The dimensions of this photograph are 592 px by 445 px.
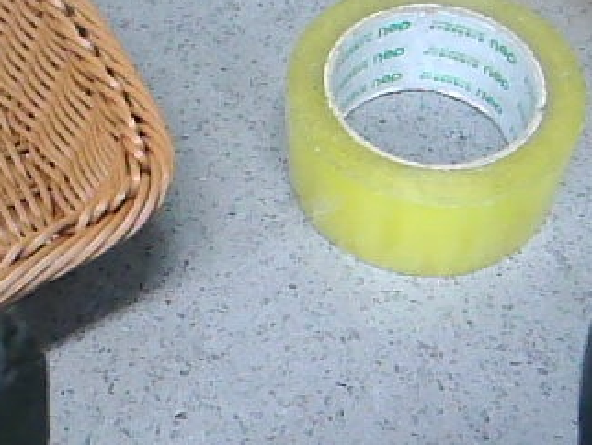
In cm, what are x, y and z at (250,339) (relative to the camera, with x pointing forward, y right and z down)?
(32.4, -1.6, 4.1)

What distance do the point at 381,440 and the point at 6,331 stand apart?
0.736 ft

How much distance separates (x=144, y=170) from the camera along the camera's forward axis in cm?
28.4

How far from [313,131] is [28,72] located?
0.371ft

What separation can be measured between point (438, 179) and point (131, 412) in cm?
13.0

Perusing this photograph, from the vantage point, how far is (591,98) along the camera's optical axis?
1.257 ft

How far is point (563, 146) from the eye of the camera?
0.31m

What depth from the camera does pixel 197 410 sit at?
0.31 m

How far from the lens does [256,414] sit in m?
0.31

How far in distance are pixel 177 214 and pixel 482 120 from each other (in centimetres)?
13.5

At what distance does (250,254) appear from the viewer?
1.126ft

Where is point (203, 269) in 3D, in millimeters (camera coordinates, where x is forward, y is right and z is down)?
(340, -35, 17)

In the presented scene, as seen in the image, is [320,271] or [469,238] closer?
[469,238]

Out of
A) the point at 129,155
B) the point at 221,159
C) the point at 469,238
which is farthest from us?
the point at 221,159

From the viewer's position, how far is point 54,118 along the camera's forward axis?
33.3cm

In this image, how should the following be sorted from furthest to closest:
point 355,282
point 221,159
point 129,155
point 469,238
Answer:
point 221,159
point 355,282
point 469,238
point 129,155

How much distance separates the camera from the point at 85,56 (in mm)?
309

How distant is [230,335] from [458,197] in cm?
9.5

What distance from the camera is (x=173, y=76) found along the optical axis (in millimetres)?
393

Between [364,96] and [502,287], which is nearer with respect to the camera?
[502,287]

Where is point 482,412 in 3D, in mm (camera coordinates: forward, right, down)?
(307, 63, 65)

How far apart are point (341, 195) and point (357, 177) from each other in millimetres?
14
